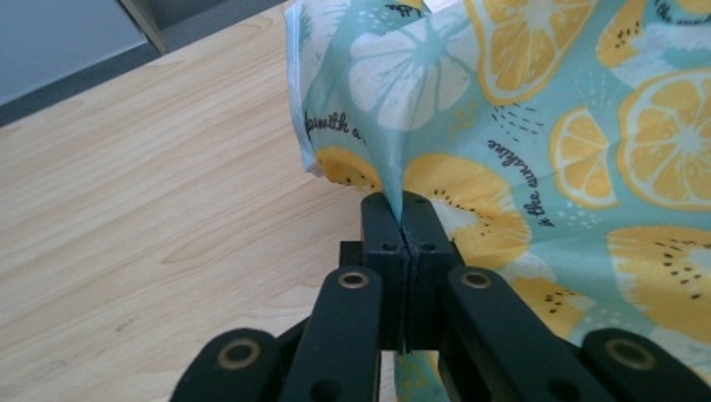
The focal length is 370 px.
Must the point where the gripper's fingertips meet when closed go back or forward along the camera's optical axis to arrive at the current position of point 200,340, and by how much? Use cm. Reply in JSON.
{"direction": "forward", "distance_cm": 8.1}

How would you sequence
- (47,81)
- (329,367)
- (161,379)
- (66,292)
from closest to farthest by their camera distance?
(329,367)
(161,379)
(66,292)
(47,81)

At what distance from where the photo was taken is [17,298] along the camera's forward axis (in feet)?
0.719

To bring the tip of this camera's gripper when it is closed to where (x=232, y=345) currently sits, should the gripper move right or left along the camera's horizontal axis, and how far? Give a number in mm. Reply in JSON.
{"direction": "left", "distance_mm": 29}

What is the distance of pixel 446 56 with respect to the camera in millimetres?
97

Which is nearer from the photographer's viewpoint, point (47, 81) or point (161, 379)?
point (161, 379)

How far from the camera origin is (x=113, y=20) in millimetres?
1024

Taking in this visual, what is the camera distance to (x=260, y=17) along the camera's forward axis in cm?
31.1

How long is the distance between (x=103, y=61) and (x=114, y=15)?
0.148 metres

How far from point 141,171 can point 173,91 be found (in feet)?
0.240

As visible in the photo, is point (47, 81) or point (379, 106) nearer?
point (379, 106)

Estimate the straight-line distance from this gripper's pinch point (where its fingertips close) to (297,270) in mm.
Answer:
106

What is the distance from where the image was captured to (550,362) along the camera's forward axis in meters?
0.051

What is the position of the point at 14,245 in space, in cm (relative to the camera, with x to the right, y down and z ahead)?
(-22.4, 2.9, 23.7)

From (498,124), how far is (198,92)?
24.5 centimetres

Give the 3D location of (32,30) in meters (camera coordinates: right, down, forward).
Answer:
(-0.845, -0.446, 0.947)

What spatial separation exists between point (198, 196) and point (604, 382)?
23.2cm

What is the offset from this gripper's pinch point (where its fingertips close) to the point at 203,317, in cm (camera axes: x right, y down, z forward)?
(-9.4, 5.7, 8.7)

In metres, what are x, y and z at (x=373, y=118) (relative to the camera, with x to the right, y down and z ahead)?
(0.004, -0.021, 0.093)

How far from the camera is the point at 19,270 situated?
0.749 ft

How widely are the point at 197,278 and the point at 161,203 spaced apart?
6.2 centimetres

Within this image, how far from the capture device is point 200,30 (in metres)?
1.202

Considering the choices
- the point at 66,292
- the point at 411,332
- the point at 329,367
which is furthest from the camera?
the point at 66,292

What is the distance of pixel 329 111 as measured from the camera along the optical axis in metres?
0.100

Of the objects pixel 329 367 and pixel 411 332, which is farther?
pixel 411 332

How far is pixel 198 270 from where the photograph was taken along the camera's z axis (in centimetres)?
21.3

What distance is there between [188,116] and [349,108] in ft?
0.709
